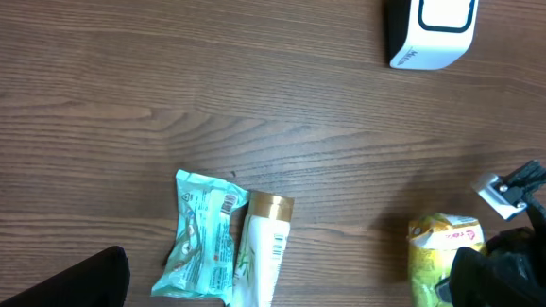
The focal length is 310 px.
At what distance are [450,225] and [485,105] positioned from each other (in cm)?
23.6

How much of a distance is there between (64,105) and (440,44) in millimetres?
429

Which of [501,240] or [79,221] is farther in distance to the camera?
[79,221]

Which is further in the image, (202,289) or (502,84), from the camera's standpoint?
(502,84)

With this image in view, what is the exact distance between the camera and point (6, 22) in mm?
336

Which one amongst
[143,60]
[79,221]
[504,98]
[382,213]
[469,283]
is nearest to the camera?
[469,283]

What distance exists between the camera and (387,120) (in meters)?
0.40

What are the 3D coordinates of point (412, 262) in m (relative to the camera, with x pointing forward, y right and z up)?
(0.298, 0.139, -0.108)

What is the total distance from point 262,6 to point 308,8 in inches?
2.37

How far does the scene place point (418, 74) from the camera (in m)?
0.41

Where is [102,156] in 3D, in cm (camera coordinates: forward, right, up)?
(33.6, -18.4, -0.3)

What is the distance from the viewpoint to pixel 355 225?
0.37 meters

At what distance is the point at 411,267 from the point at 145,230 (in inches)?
11.04

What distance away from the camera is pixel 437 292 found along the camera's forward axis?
0.250 ft

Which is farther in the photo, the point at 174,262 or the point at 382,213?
the point at 382,213

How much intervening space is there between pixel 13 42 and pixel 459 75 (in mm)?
546

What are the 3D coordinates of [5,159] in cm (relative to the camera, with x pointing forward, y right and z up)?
(32.1, -27.3, -0.6)

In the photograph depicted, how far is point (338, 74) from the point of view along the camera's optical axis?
391 millimetres

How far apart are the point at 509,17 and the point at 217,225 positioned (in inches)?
20.33

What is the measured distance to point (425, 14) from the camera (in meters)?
0.34

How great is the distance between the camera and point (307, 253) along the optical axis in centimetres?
35.9

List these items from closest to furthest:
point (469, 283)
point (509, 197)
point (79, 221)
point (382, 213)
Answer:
1. point (469, 283)
2. point (509, 197)
3. point (79, 221)
4. point (382, 213)

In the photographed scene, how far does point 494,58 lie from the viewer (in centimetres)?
43.4
